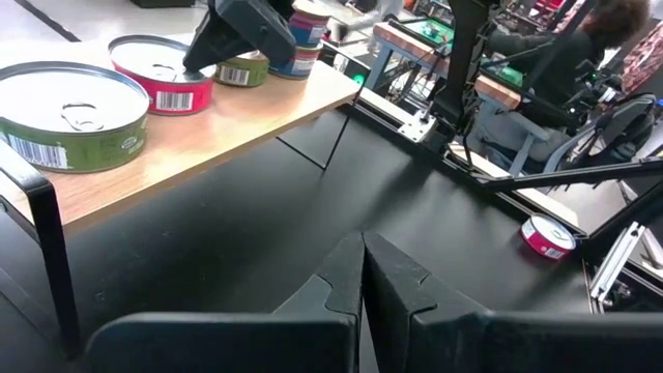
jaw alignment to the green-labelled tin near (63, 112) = Left: 17.2 centimeters, up: 3.1 centimeters.
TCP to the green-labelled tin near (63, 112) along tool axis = 10.6 centimeters.
